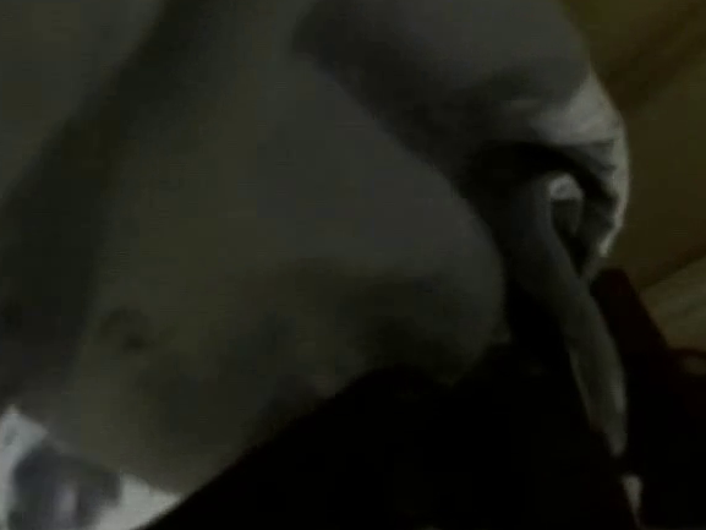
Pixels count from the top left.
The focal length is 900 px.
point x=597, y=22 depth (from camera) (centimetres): 49.3
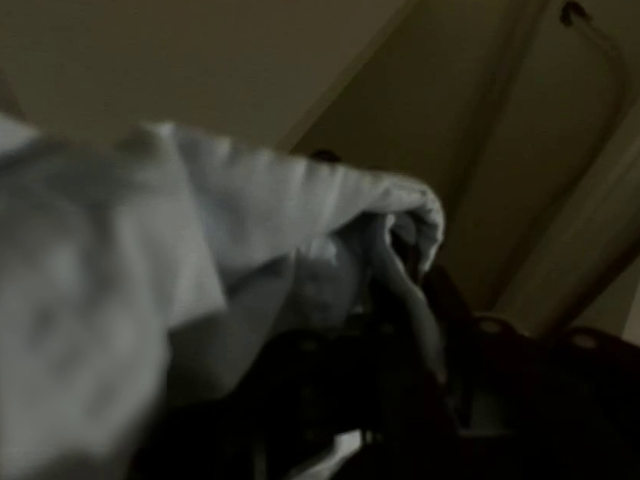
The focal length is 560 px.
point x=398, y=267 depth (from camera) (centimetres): 14.2
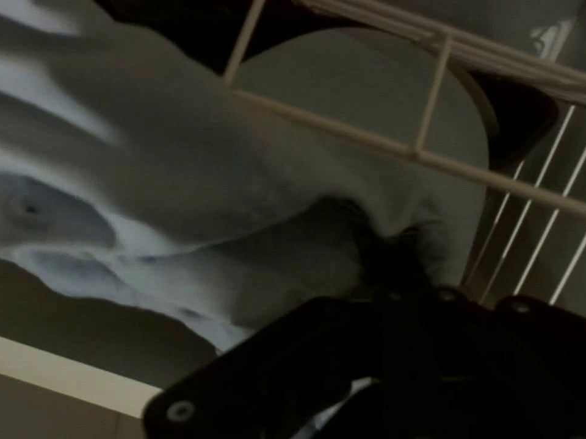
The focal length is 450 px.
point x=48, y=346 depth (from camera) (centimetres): 18.0
